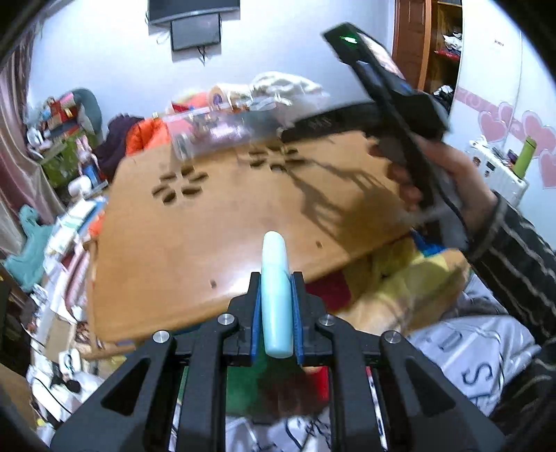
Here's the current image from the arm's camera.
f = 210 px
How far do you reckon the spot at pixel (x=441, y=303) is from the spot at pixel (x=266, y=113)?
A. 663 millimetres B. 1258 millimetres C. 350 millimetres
C
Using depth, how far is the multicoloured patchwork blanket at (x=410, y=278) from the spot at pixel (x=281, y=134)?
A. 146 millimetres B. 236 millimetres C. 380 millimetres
B
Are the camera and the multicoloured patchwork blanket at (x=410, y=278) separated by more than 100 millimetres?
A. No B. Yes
B
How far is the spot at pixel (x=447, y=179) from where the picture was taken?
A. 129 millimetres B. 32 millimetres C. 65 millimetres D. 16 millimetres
A
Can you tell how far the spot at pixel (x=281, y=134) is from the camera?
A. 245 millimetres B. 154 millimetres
A
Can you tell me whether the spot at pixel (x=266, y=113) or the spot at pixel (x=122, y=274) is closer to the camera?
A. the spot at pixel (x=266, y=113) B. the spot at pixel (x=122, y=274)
B
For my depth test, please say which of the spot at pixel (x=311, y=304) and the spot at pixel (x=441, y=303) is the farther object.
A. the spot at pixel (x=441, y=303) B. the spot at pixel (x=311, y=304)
A
